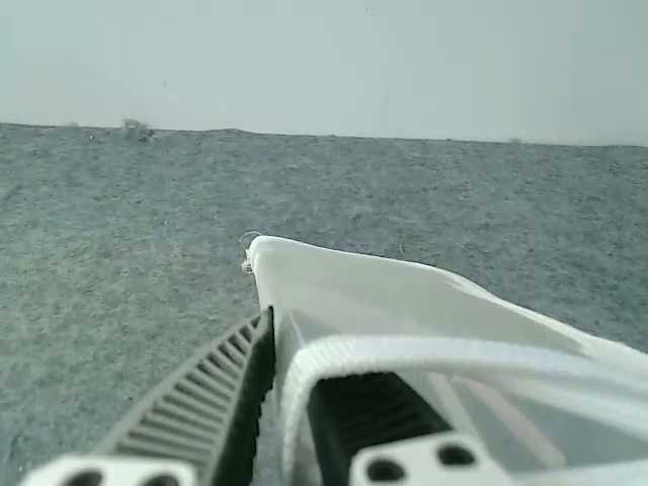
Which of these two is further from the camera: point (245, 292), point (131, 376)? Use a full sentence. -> From the camera's viewpoint, the farther of point (245, 292) and point (131, 376) is point (245, 292).
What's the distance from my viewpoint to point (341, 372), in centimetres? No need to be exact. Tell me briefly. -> By my estimate, point (341, 372) is 10 centimeters from the camera.
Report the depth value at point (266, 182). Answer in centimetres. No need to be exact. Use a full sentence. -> The estimated depth of point (266, 182) from the camera is 48 centimeters.
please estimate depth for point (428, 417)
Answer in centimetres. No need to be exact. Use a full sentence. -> Seen from the camera, point (428, 417) lies at a depth of 8 centimeters.
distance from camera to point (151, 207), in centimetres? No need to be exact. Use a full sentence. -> Relative to the camera, point (151, 207) sits at a depth of 46 centimeters.
